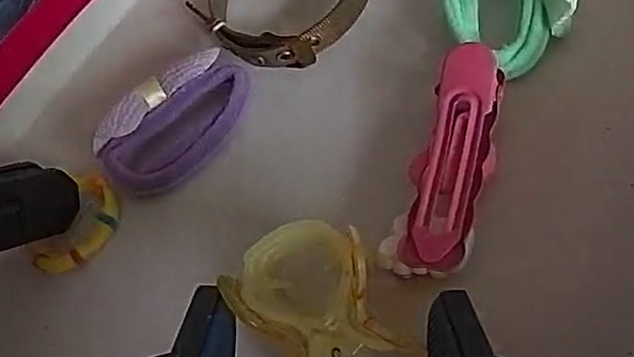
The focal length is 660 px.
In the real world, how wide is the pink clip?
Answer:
roughly 0.017 m
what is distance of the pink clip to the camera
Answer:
roughly 0.149 m
